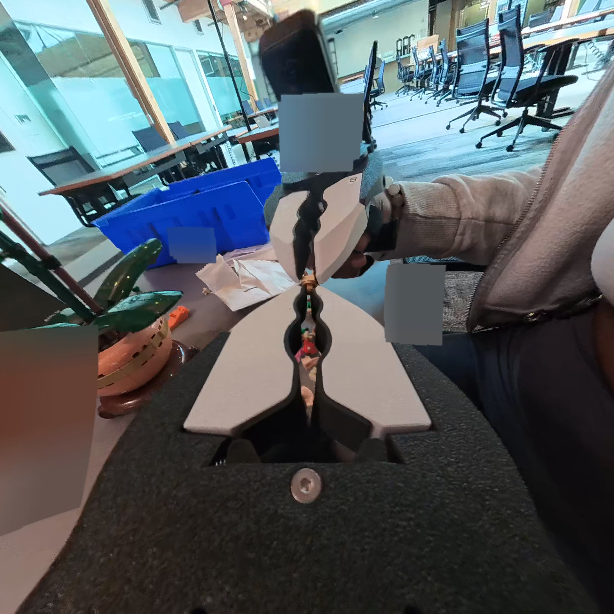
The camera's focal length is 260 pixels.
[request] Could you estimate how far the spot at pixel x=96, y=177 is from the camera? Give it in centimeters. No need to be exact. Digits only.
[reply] 194
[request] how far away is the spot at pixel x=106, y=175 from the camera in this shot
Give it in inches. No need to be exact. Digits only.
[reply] 75
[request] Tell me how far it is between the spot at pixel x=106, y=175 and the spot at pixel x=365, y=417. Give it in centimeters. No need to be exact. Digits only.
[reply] 258
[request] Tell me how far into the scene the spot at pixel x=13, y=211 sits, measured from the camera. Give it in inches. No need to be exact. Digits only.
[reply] 143
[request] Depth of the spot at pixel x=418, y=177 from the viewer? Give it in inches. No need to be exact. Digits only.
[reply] 98
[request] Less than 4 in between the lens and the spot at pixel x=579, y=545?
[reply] Nope.
